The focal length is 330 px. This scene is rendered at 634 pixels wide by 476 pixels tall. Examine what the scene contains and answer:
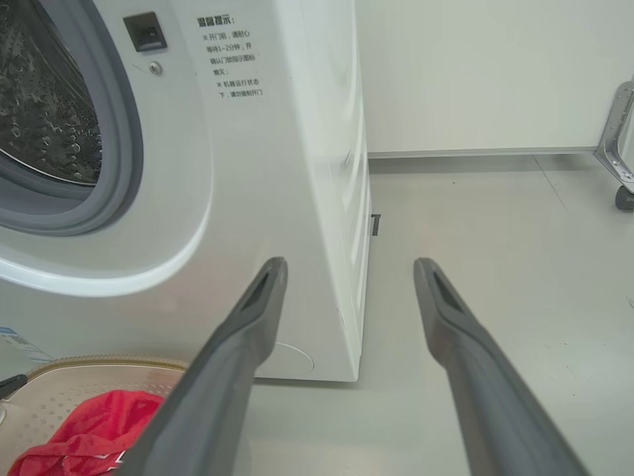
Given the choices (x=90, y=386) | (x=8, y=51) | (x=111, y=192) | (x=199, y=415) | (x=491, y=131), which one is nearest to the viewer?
(x=199, y=415)

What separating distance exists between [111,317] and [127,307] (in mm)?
41

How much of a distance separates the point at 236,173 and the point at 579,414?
1.647ft

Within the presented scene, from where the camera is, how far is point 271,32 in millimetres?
187

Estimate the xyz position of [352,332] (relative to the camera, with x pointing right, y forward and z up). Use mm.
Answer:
(45, 405, -119)

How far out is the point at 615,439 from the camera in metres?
0.345

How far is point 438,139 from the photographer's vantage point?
2.622 ft

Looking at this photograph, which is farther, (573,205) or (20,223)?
(573,205)

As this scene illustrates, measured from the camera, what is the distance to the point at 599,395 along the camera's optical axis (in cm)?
38.7

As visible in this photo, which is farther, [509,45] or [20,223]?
[509,45]

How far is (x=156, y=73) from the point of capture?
0.227m

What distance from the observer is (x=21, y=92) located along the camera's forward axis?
525 millimetres

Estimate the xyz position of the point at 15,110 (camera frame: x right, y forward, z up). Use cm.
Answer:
(-44.4, 49.5, 18.8)

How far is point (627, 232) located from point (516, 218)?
0.695 ft

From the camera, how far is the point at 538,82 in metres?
0.670

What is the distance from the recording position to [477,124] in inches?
29.78

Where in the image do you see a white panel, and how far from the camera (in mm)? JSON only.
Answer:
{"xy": [495, 73], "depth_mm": 678}

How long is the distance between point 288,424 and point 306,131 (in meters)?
0.391
